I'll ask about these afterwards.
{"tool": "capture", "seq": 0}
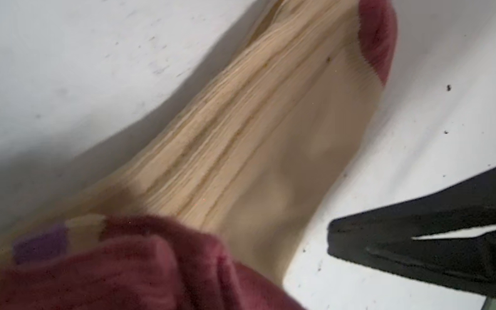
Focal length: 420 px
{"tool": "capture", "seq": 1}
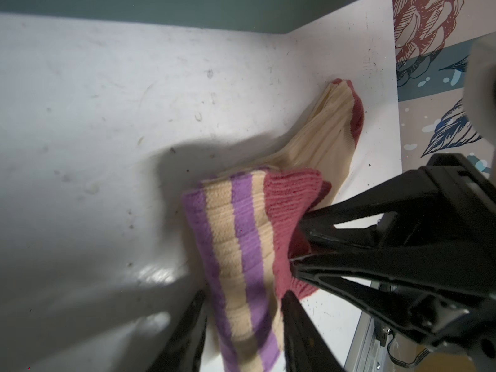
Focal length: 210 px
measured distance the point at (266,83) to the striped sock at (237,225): 8.2 cm.
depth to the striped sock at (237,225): 8.1 cm.
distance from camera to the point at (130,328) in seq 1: 7.5 cm.
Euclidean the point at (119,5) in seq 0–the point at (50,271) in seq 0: 7.0 cm.
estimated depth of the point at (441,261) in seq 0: 16.2 cm.
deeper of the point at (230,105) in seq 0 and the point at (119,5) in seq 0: The point at (230,105) in seq 0.
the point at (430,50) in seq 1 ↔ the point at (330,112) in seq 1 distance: 50.5 cm.
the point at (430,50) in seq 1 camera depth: 46.9 cm.
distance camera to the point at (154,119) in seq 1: 7.5 cm.
